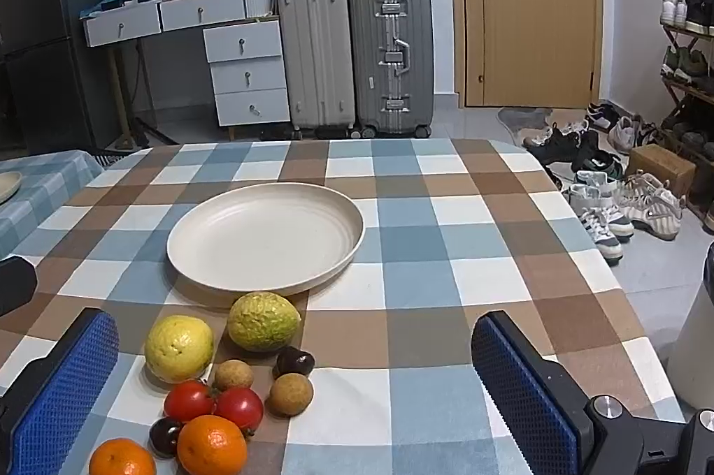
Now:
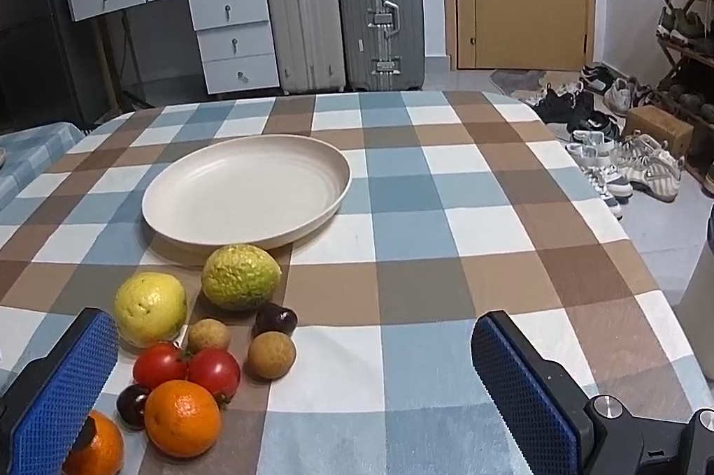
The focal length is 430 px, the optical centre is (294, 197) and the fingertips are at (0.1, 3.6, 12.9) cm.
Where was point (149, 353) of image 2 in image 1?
[179, 390]
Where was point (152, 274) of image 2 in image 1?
[182, 317]
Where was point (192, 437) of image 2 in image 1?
[223, 466]
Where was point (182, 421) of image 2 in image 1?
[215, 452]
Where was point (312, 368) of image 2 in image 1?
[327, 406]
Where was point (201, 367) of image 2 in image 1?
[229, 404]
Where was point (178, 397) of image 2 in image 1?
[211, 430]
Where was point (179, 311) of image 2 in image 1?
[207, 352]
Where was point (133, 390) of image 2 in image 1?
[165, 422]
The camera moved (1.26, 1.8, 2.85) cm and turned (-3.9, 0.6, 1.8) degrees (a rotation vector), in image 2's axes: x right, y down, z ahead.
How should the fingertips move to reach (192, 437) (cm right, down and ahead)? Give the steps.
Same point in image 1: (223, 466)
Lens distortion: too large to triangulate
Estimated depth: about 18.1 cm
Right of the camera: about -5.0 cm
Down from the camera: about 11.7 cm
From the fingertips = (right, down, depth) - fingertips = (-5.0, 11.7, 18.1) - (0.1, 3.6, 12.9) = (-5.1, 8.1, 5.2) cm
Would the fingertips close on that exact spot? no
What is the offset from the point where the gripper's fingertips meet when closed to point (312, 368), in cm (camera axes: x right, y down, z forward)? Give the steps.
Same point in image 1: (327, 406)
Lens distortion: too large to triangulate
Estimated depth: about 24.3 cm
Right of the camera: about 1.0 cm
Down from the camera: about 10.3 cm
From the fingertips = (right, down, depth) - fingertips = (1.0, 10.3, 24.3) - (0.1, 3.6, 12.9) = (0.9, 6.7, 11.4) cm
Would the fingertips close on that exact spot? no
